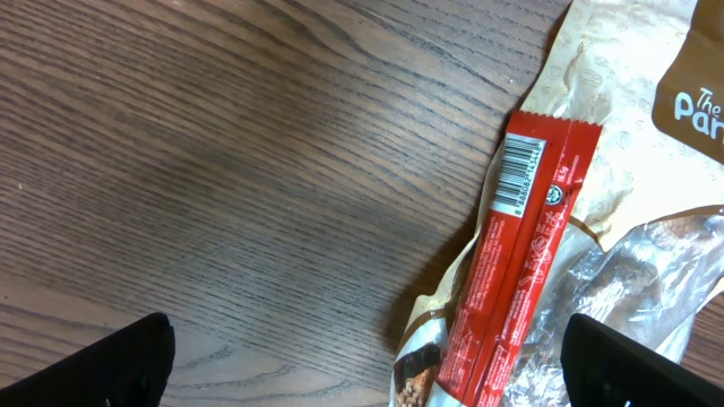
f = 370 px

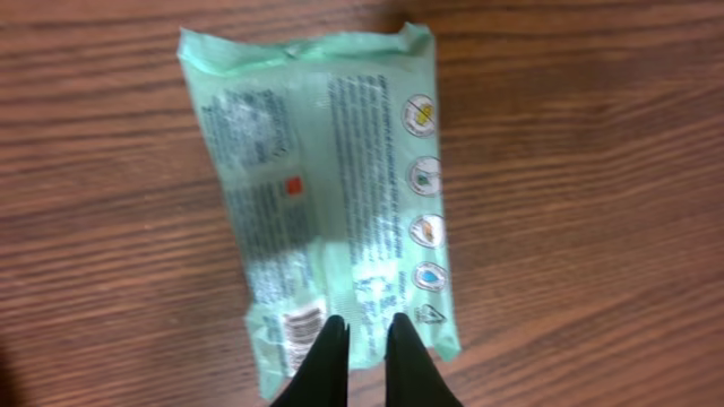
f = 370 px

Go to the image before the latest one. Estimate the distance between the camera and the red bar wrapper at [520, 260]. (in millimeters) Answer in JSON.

{"result_mm": 148}

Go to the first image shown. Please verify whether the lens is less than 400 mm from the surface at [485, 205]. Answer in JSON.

{"result": true}

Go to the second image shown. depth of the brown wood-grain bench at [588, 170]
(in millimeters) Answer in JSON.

{"result_mm": 158}

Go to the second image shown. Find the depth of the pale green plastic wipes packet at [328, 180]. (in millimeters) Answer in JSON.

{"result_mm": 114}

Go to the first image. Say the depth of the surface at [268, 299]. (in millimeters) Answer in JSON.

{"result_mm": 174}

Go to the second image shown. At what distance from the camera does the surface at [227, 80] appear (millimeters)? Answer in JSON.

{"result_mm": 108}

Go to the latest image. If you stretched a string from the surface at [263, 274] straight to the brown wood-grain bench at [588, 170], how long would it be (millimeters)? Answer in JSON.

{"result_mm": 141}

